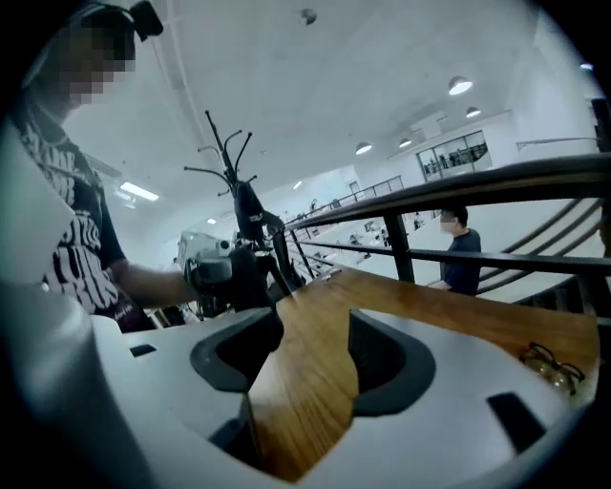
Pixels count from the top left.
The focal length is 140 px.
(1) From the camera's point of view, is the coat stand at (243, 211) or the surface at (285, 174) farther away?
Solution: the surface at (285, 174)
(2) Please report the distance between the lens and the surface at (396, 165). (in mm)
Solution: approximately 5274mm
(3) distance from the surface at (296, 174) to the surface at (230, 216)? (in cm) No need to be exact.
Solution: approximately 265cm
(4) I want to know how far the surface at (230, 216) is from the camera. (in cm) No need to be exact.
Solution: approximately 444cm
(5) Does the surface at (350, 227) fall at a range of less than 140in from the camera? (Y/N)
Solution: N
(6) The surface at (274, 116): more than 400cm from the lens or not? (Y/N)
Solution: N
